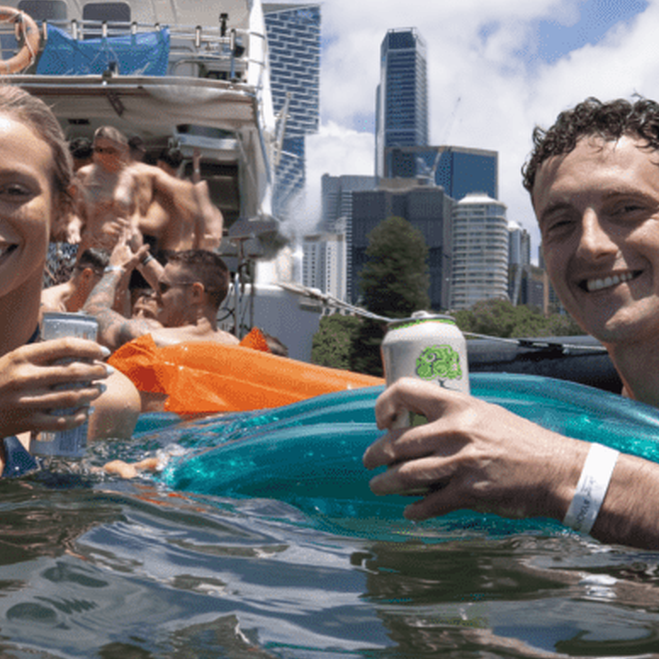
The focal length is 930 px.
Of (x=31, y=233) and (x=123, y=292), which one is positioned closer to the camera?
(x=31, y=233)

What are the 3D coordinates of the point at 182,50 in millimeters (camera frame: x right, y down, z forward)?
(-1870, -3561, 11583)

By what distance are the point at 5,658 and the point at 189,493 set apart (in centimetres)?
132

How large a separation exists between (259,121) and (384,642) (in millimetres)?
8444

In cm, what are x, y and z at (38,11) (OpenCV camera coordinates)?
(-384, -420, 1182)

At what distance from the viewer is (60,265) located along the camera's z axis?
6.82 metres

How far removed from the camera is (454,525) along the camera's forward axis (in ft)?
7.25

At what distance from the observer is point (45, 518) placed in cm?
189

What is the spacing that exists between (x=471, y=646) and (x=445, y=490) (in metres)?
0.40

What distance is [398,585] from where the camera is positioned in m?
1.59

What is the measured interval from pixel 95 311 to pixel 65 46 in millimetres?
5213

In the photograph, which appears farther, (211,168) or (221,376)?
(211,168)

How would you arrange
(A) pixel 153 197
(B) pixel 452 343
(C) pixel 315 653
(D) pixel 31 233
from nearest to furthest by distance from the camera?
(C) pixel 315 653 → (B) pixel 452 343 → (D) pixel 31 233 → (A) pixel 153 197

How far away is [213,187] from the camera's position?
10888mm

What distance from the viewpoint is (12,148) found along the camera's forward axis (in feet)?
6.90

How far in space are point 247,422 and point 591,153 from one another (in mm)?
1485

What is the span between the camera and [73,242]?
7.07 m

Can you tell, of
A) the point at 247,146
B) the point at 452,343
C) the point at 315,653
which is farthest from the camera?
the point at 247,146

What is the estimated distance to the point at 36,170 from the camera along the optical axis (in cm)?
215

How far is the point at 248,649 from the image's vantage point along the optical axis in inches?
48.0

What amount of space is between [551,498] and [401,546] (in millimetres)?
386

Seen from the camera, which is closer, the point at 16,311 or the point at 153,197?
the point at 16,311

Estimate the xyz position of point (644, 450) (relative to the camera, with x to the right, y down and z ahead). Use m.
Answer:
(0.73, 0.28, 2.24)
